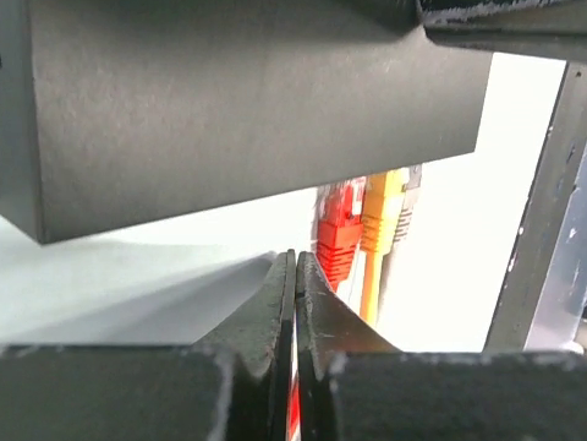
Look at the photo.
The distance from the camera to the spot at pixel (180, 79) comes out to 8.3 cm.
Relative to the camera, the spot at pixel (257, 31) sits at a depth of 9.2 cm.
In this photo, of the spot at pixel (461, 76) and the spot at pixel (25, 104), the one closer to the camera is the spot at pixel (25, 104).
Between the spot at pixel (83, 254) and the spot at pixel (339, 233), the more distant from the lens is the spot at pixel (339, 233).
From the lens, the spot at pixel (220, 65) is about 8.8 cm away.
